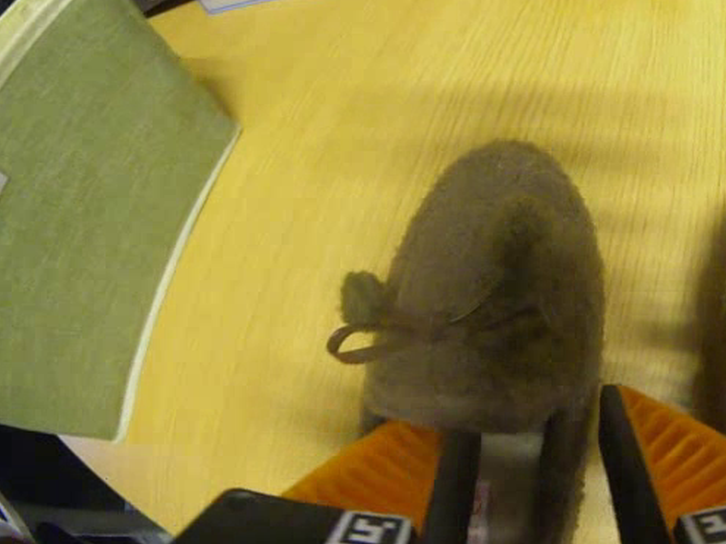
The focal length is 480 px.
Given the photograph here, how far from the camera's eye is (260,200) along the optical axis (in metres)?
0.302

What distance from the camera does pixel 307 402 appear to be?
9.52 inches

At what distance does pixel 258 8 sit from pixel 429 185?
0.308 meters

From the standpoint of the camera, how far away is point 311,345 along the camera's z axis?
25.0cm

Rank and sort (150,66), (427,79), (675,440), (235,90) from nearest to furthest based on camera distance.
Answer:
(675,440), (150,66), (427,79), (235,90)

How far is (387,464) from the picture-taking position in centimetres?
11.1

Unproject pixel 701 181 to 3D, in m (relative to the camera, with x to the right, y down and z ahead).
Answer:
(0.155, -0.046, 0.179)

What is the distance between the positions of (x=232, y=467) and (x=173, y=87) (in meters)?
0.245

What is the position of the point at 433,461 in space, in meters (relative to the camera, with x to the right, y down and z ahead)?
(0.013, 0.054, 0.110)

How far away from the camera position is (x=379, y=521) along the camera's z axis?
8.1 centimetres

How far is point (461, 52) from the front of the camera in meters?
0.271

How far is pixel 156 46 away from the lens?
0.229 metres

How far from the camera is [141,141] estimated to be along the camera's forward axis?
0.814 feet

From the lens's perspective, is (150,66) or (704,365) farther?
(150,66)

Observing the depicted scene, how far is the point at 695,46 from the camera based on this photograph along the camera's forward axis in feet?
0.651

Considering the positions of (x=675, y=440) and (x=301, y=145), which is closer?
(x=675, y=440)

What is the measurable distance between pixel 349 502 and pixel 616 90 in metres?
0.249

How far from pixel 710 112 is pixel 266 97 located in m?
0.300

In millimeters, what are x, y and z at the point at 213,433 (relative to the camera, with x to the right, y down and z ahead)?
(-98, 110, 267)

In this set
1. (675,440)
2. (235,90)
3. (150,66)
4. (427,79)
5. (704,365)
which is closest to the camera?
(675,440)

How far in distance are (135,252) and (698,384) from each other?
304 mm

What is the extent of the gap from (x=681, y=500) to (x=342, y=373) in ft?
0.585

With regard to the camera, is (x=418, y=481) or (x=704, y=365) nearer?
(x=418, y=481)
